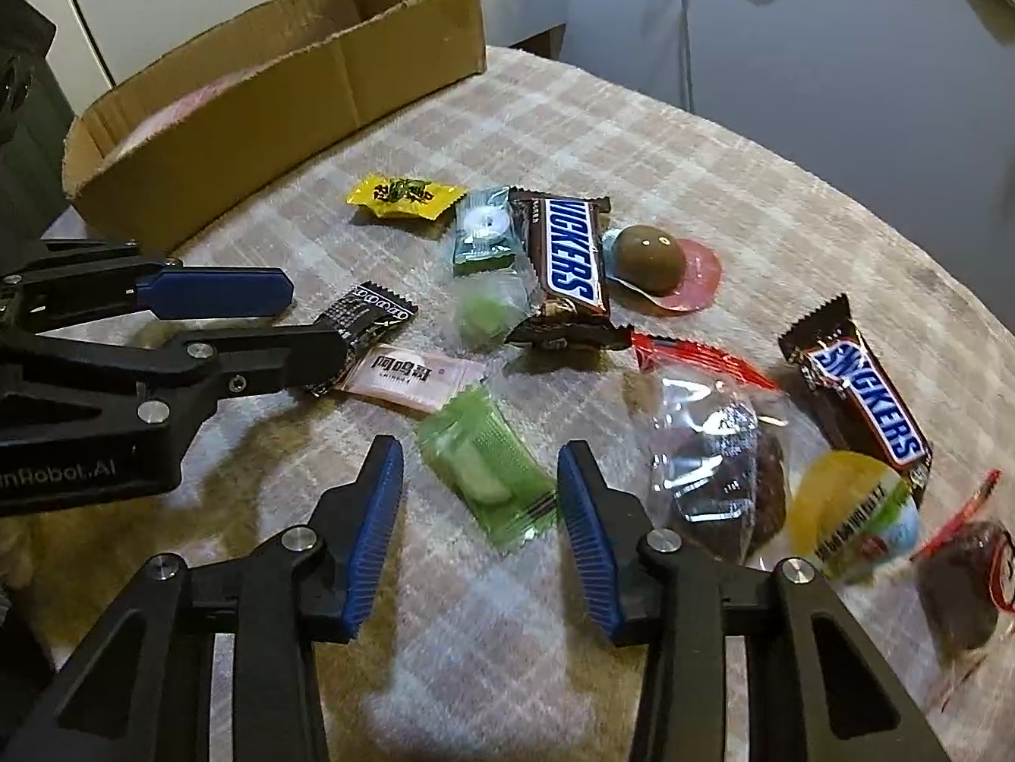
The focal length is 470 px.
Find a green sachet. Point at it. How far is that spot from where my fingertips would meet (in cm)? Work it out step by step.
Where the fingertips would meet: pixel (478, 461), depth ≈ 12.9 cm
Green sachet: pixel (490, 470), depth ≈ 12.6 cm
Ahead = object depth − fingertip depth = 12.6 − 12.9 = -0.3 cm
Right of the fingertips ≈ 0.3 cm
Down from the fingertips ≈ 0.2 cm
Distance = √(ahead² + right² + down²) = √((-0.3)² + 0.3² + 0.2²) = 0.5 cm
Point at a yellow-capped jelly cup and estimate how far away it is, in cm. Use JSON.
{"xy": [852, 514], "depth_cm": 9.2}
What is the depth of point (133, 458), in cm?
6.9
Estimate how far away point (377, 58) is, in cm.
21.3
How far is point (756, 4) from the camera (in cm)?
39.8
